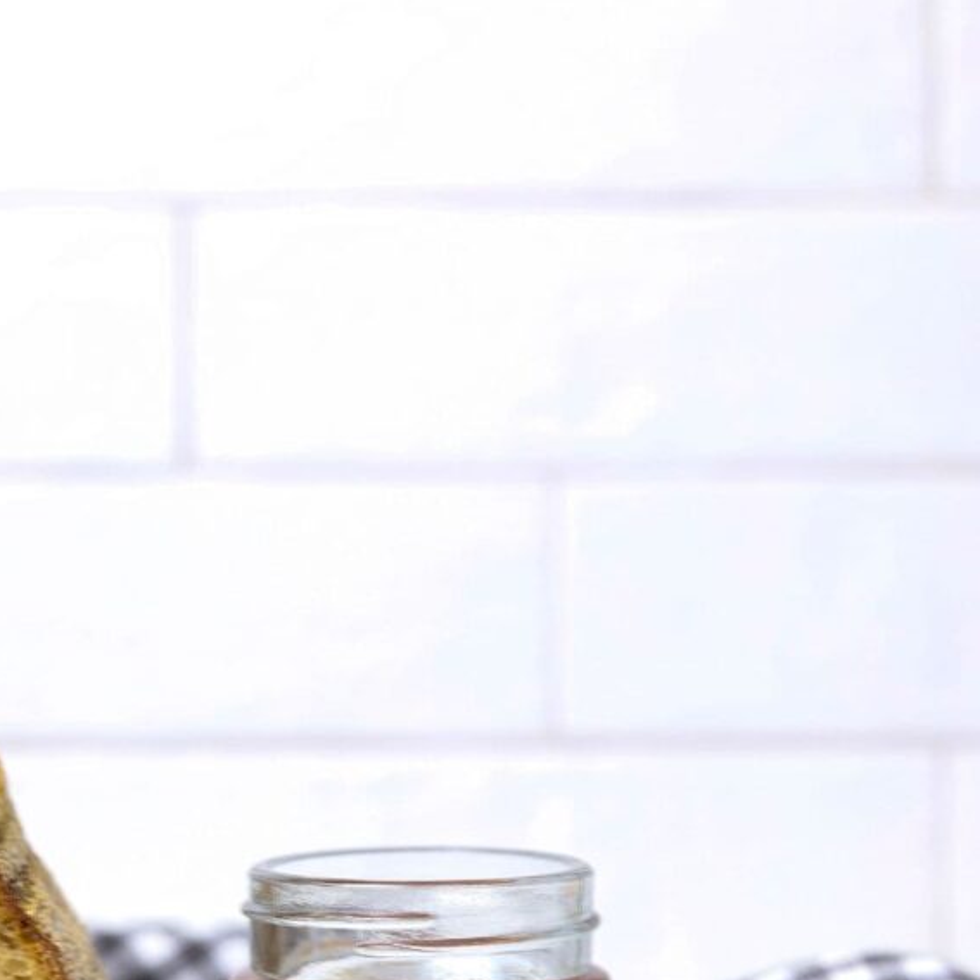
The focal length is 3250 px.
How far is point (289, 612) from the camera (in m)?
0.640
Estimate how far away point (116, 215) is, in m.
0.635
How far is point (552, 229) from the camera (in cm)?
63.6
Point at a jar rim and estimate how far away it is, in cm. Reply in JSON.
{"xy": [420, 868], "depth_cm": 47.3}
